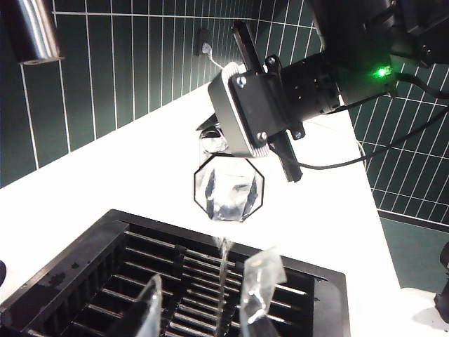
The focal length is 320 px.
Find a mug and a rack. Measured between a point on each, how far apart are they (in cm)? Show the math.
Mug: at (229, 188), depth ~ 34.1 cm
Rack: at (176, 288), depth ~ 49.9 cm
Gap in the image plane ~ 18.5 cm
Depth gap = 49.9 - 34.1 = 15.8 cm
Distance = sqrt(gap in the image plane**2 + depth gap**2) = sqrt(18.5**2 + 15.8**2) = 24.3 cm
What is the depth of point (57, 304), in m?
0.383
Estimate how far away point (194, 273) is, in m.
0.501
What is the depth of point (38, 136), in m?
0.516
